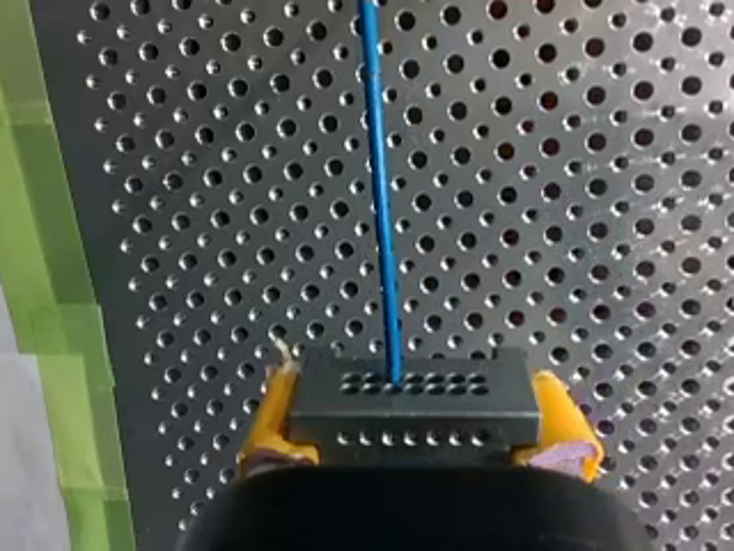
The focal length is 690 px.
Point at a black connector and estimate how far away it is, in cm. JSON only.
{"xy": [466, 421], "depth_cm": 11.0}
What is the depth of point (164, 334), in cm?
36.1
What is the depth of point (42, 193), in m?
0.35
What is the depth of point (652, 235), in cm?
31.8
